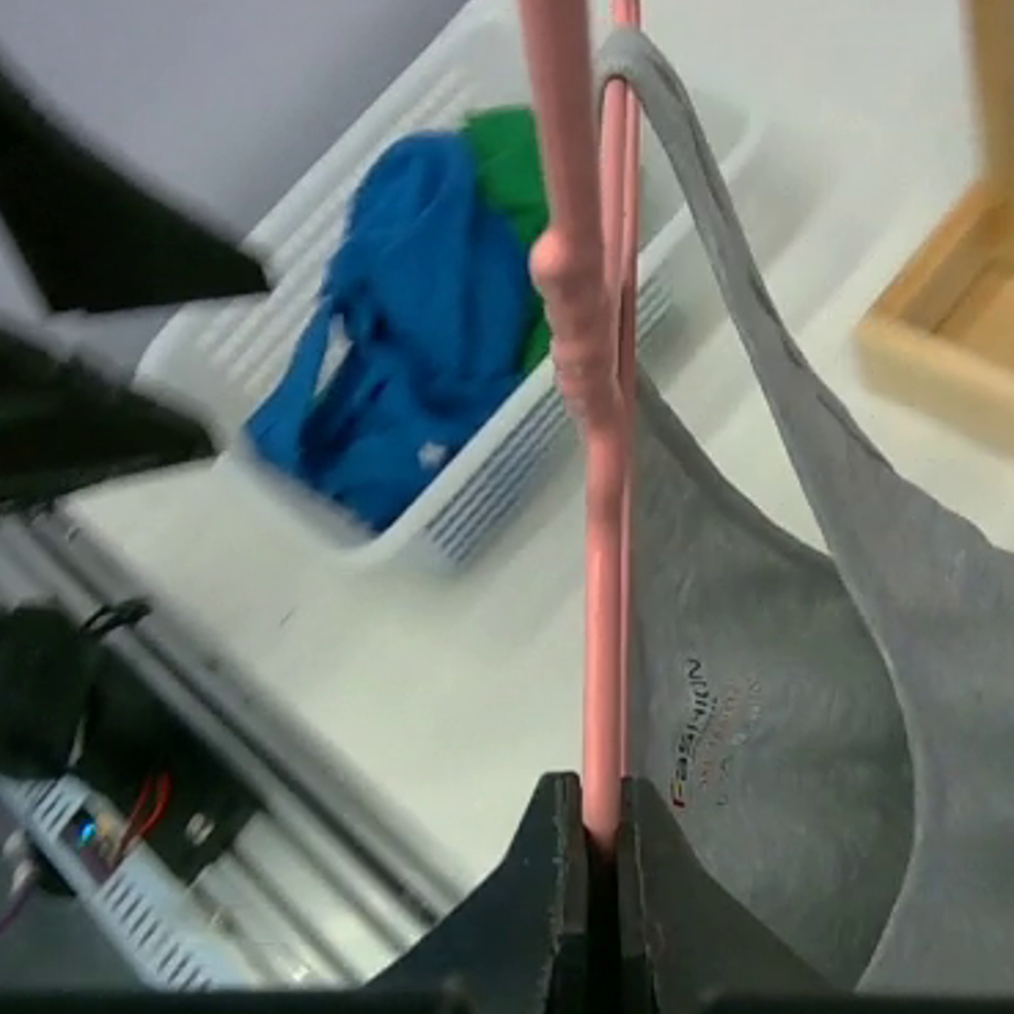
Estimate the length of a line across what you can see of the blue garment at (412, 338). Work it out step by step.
Actual size ≈ 18.8 cm
Edges: (336, 502), (477, 201)
Apparent size = √((477 − 336)² + (502 − 201)²) = 332 px
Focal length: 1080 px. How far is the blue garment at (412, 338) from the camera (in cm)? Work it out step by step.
Depth = focal length × actual size / apparent size = 1080 × 18.8 / 332 = 61.2 cm
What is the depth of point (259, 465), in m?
0.628
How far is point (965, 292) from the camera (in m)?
0.591
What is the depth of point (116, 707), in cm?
62.9
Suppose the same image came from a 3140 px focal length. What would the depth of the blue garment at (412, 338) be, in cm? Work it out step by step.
Depth = focal length × actual size / apparent size = 3140 × 18.8 / 332 = 177.8 cm
